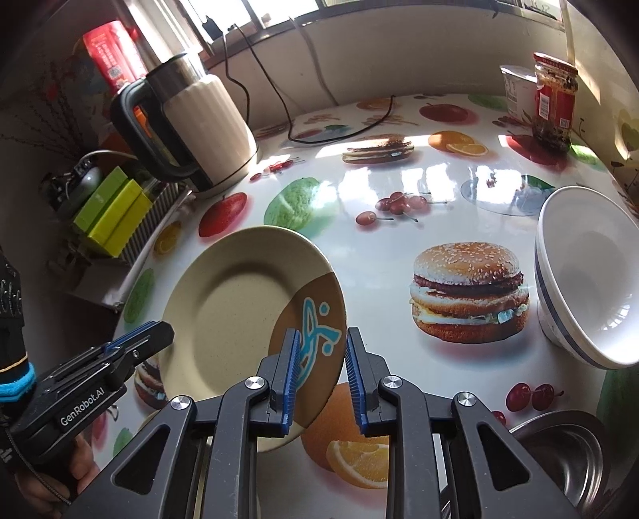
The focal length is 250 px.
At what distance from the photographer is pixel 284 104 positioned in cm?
45.1

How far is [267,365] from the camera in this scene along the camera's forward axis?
0.09 metres

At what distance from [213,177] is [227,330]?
0.922ft

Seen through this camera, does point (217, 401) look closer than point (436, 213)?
Yes

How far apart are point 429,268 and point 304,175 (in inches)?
7.85

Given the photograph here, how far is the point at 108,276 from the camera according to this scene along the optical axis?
0.40 metres

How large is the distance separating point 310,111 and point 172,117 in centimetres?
32.4

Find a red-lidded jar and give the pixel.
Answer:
(553,100)

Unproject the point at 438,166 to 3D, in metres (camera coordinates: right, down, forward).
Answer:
(0.130, -0.114, 0.227)

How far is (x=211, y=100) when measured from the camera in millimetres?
261

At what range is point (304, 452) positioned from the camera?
128mm

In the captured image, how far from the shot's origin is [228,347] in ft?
0.46

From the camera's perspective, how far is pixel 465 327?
138 mm

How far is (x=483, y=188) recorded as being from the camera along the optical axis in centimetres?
19.1

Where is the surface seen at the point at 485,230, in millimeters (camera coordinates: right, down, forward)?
(139, -34, 169)

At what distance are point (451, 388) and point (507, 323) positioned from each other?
5.8 cm

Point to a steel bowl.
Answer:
(567, 455)

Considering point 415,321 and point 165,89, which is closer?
point 415,321

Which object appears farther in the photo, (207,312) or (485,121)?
(485,121)
